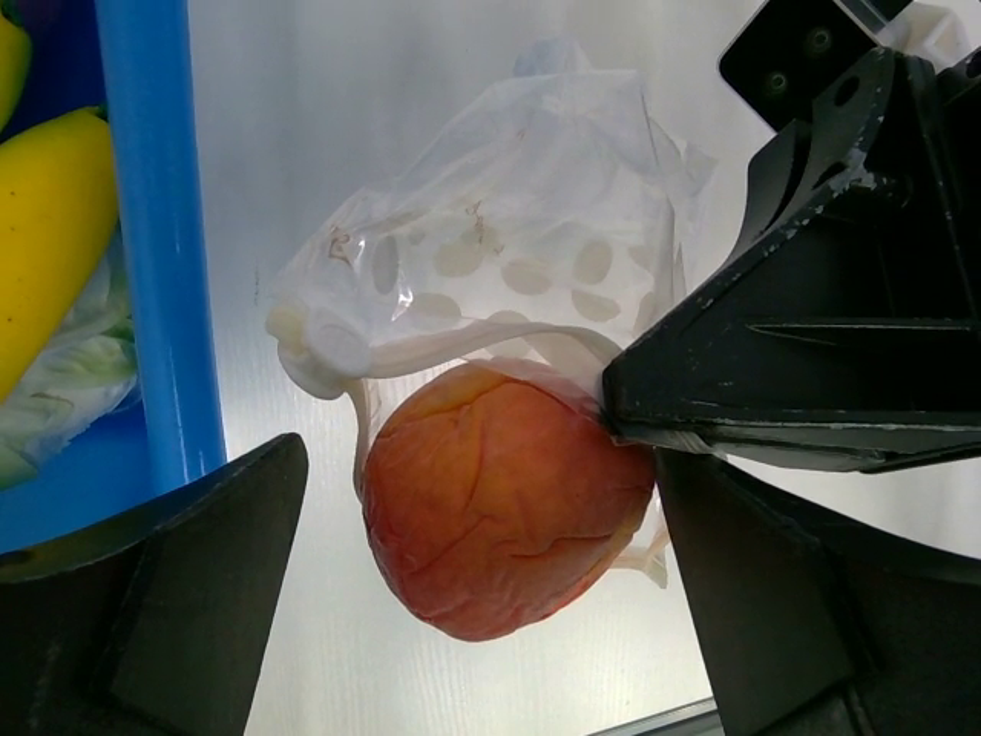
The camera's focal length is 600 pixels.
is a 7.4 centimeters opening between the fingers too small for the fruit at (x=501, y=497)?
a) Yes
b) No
b
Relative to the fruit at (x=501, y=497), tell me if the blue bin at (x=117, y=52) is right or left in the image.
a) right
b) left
b
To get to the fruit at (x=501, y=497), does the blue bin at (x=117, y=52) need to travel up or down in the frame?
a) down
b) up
a
